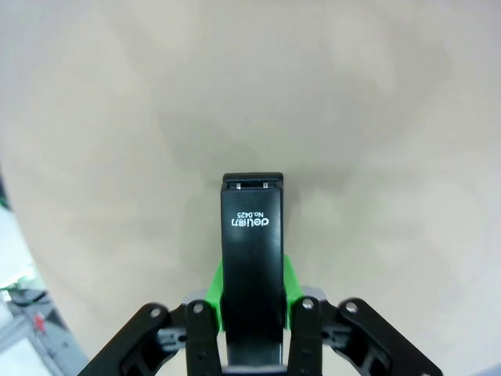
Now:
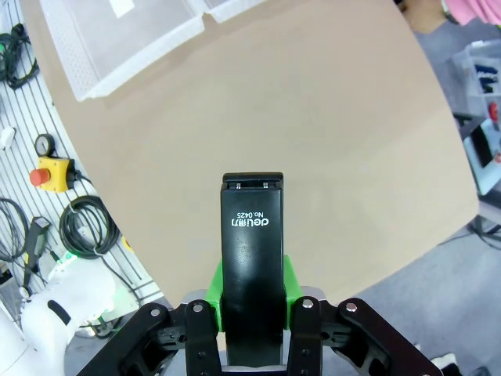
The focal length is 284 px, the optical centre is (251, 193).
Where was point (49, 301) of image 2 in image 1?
out of view
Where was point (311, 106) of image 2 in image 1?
[388, 35]
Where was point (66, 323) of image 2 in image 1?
out of view
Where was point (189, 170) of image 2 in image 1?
[92, 113]
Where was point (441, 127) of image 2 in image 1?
out of view
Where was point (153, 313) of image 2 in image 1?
on the gripper
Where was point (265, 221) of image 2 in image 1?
moved
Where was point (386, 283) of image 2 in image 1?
hidden
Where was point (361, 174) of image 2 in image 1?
[449, 226]
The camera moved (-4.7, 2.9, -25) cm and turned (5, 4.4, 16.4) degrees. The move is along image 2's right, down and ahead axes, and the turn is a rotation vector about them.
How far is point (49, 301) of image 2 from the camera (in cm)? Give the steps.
In image 1: out of view, so can't triangulate
Depth by eye: about 41.7 cm
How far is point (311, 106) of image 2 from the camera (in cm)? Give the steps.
In image 1: (388, 35)
Lens distortion: too large to triangulate
Depth by eye: about 39.8 cm
